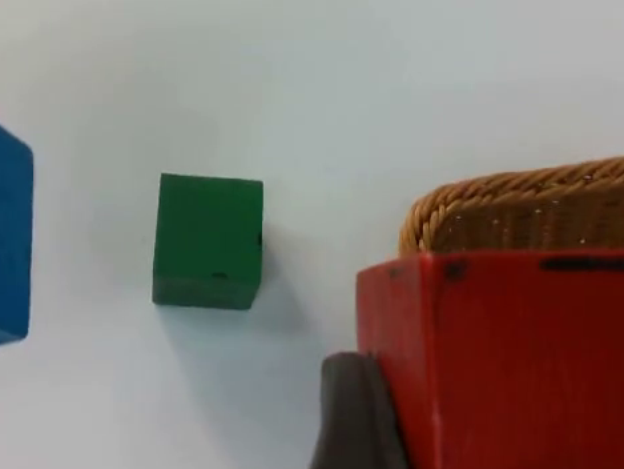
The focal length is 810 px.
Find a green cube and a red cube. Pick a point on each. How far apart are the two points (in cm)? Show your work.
Green cube: pixel (208, 241), depth: about 36.2 cm
Red cube: pixel (520, 361), depth: about 8.4 cm
Difference across the image: about 4.3 cm
Depth difference = 36.2 - 8.4 = 27.8 cm
Distance = sqrt(difference across the image^2 + depth difference^2) = sqrt(4.3^2 + 27.8^2) = 28.1 cm
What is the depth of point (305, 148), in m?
0.444
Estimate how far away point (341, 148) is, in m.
0.446
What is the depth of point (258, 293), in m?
0.406
